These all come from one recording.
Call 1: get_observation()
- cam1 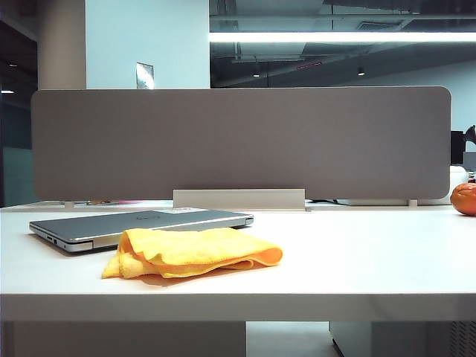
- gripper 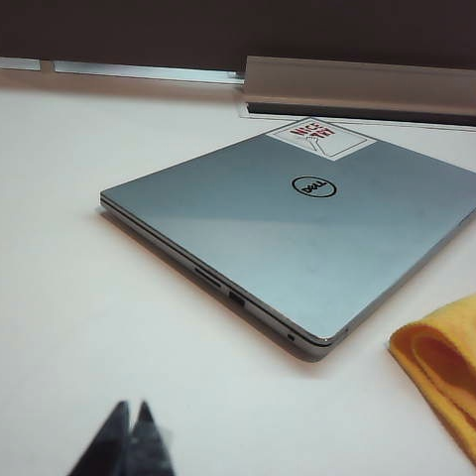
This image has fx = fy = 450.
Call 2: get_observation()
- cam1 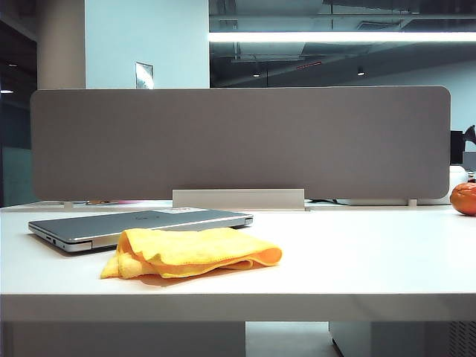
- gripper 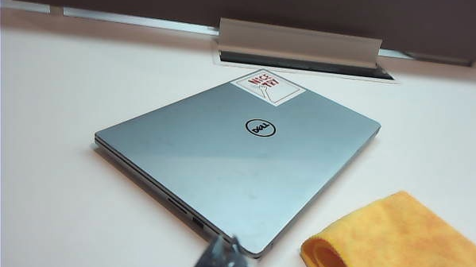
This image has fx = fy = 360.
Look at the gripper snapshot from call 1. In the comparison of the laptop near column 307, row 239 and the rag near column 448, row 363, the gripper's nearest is the rag.
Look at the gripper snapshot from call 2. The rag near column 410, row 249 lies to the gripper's right.
